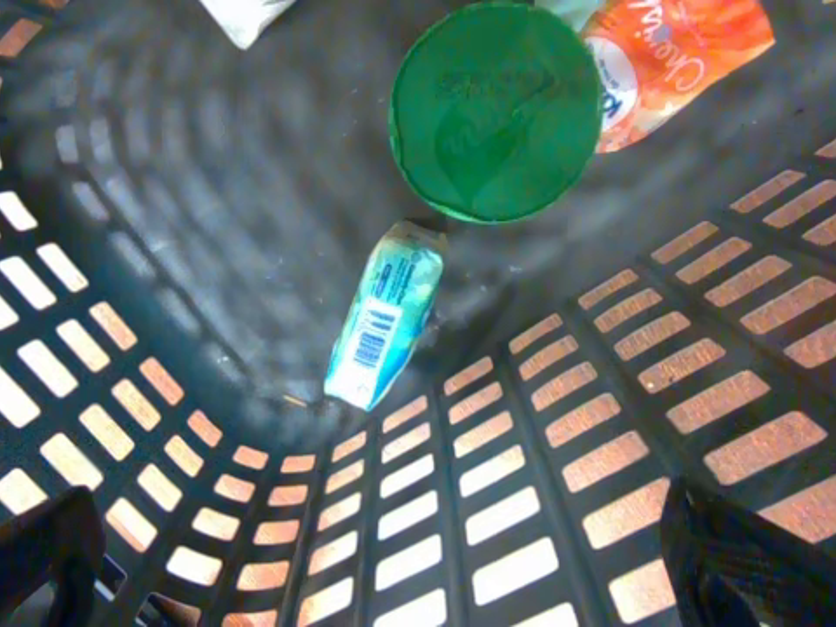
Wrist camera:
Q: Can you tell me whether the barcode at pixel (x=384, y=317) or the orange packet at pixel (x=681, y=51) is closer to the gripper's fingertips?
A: The barcode.
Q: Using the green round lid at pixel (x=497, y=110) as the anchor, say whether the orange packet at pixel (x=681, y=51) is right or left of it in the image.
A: Right.
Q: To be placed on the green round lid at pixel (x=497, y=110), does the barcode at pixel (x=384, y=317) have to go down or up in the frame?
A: Up.
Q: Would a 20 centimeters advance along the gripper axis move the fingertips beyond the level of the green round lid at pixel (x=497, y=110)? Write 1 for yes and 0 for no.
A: 1
